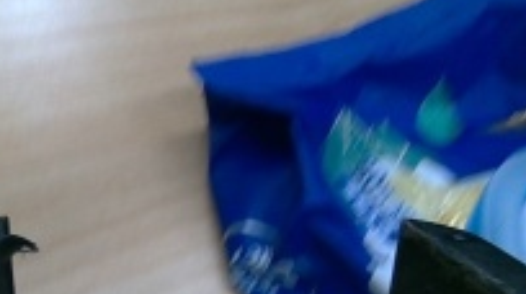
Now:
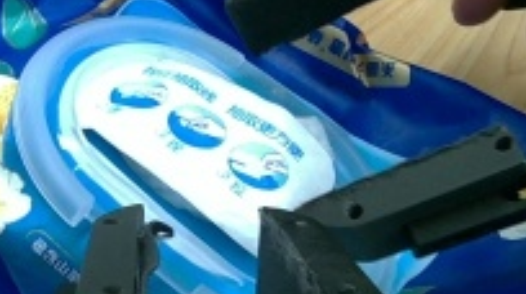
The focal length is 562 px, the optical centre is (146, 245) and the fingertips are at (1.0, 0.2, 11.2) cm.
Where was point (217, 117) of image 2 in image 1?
out of view
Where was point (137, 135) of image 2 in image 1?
out of view
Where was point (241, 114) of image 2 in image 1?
out of view
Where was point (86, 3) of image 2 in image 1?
[504, 110]
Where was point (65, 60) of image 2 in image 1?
out of view
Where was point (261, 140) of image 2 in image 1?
out of view
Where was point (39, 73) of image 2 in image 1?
[504, 189]
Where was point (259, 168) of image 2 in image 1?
out of view
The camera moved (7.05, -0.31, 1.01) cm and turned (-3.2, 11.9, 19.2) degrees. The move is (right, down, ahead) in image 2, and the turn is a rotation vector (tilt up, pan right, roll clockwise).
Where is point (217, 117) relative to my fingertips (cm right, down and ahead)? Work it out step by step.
In image 1: out of view, so can't triangulate
Estimated depth: about 13.3 cm
Right of the camera = (x - centre x) * depth / focal length = (217 - 146) * 13.3 / 562 = 1.7 cm
Down from the camera = (y - centre y) * depth / focal length = (117 - 245) * 13.3 / 562 = -3.0 cm
From the fingertips = (right, down, depth) - fingertips = (1.7, -3.0, 13.3) - (1.0, 0.2, 11.2) = (0.7, -3.2, 2.1) cm
Would closing now pinch that exact spot? no
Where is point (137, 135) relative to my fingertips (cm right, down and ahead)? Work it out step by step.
In image 1: out of view, so can't triangulate
Estimated depth: about 12.6 cm
Right of the camera = (x - centre x) * depth / focal length = (137 - 146) * 12.6 / 562 = -0.2 cm
Down from the camera = (y - centre y) * depth / focal length = (135 - 245) * 12.6 / 562 = -2.5 cm
From the fingertips = (right, down, depth) - fingertips = (-0.2, -2.5, 12.6) - (1.0, 0.2, 11.2) = (-1.2, -2.7, 1.4) cm
Would closing now pinch that exact spot? no
